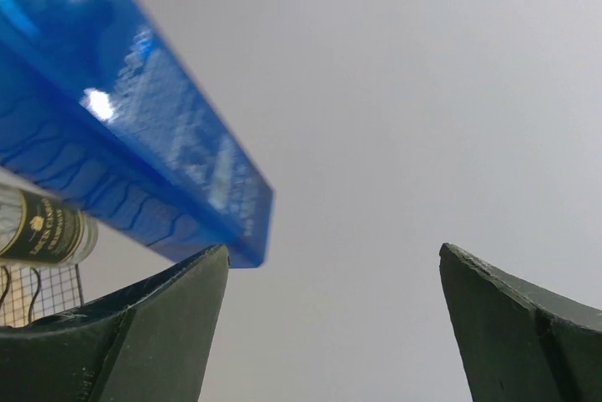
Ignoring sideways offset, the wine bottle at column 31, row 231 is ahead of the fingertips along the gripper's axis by 6.1 inches.
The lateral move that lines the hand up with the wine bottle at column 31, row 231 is 12.3 inches left.
